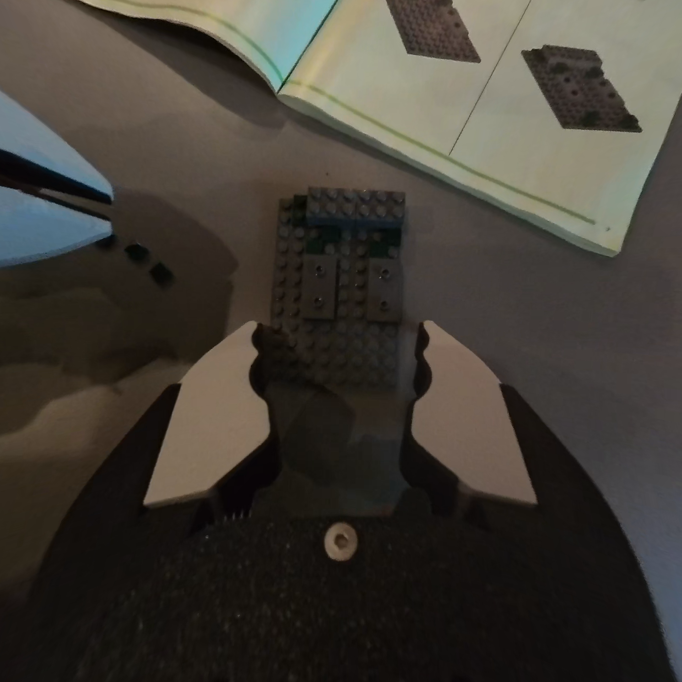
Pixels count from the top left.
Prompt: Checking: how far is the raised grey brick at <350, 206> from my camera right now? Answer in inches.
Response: around 5.5 inches

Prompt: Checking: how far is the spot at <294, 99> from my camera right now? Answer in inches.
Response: around 6.1 inches

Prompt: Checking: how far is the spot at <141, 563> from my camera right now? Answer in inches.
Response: around 2.0 inches

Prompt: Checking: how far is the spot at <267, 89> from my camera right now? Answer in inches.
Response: around 6.4 inches

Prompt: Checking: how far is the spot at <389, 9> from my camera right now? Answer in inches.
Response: around 6.4 inches

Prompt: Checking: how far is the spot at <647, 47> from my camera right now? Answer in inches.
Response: around 6.4 inches

